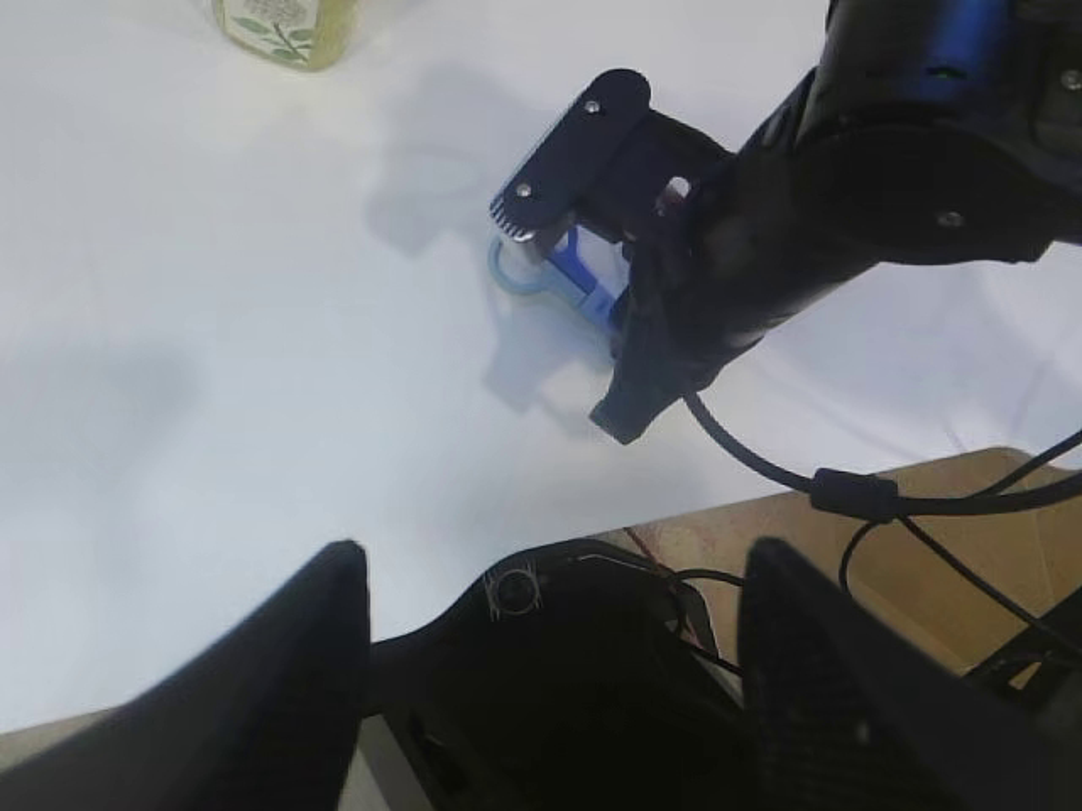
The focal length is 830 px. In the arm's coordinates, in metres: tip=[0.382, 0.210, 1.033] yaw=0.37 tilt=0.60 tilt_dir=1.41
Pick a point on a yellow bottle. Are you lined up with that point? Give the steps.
Yellow bottle: at (301, 34)
Going straight down, the gripper lands at: (354, 525)
Offset right in the image ≈ -0.034 m
Offset up in the image ≈ 0.213 m
Image right, in the arm's axes = (cos(yaw), sin(yaw)) = (cos(0.37), sin(0.37)) = (0.932, 0.362)
Image up, in the arm's axes = (-sin(yaw), cos(yaw)) = (-0.362, 0.932)
Move = offset right * image right + offset up * image up = -0.034 * (0.932, 0.362) + 0.213 * (-0.362, 0.932) = (-0.109, 0.186) m
Goal = tip + move = (0.382, 0.210) + (-0.109, 0.186) = (0.273, 0.396) m
Length of the move = sqrt((-0.109)^2 + 0.186^2) = 0.216 m
Lined up (within 0.02 m)? 0.216 >= 0.02, so no
